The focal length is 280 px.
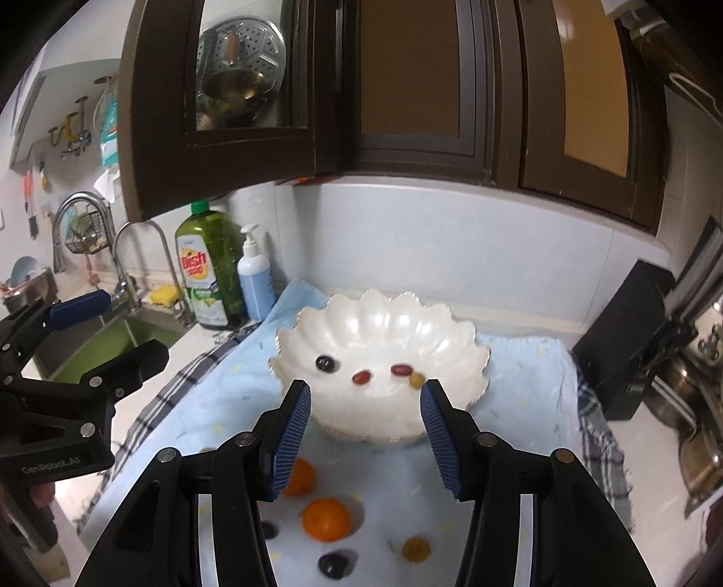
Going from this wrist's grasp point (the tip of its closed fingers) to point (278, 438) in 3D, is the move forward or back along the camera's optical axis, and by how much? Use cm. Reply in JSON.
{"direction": "back", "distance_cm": 5.0}

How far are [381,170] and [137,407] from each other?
23.03 inches

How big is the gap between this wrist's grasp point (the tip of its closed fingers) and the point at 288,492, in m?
0.198

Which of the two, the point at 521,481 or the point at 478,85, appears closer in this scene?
the point at 521,481

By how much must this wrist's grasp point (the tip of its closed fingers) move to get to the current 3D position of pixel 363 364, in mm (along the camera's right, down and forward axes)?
(-5, 44, 284)

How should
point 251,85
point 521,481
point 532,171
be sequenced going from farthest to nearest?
point 532,171
point 251,85
point 521,481

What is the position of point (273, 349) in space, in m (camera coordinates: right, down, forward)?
(-0.156, 0.066, 0.449)

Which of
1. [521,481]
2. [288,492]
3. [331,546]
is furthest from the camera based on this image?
[288,492]

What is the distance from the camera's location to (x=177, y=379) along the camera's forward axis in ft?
1.218

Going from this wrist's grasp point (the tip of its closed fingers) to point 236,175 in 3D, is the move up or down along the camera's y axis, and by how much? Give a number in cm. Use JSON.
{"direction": "up", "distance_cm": 19.0}

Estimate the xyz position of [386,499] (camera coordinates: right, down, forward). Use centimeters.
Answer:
(2.1, 19.6, 24.1)

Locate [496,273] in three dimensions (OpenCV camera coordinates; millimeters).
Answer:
(217, -61, 422)

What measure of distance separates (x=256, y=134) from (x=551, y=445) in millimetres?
540

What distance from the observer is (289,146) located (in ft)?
1.058

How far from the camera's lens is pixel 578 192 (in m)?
0.357

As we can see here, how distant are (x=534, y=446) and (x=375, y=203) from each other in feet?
1.367

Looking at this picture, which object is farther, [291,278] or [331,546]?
[291,278]

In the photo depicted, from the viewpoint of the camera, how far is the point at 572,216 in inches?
13.11

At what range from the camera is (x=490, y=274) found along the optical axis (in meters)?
0.426

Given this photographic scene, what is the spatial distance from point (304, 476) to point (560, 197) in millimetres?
565

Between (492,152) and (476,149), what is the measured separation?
36 mm

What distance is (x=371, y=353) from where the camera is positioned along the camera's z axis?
0.434 metres

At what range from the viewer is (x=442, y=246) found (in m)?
0.423

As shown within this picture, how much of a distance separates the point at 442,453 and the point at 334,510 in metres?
0.186

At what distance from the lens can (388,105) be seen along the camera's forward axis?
0.445 m

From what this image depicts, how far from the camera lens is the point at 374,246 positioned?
0.452 m

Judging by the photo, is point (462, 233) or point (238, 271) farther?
point (238, 271)
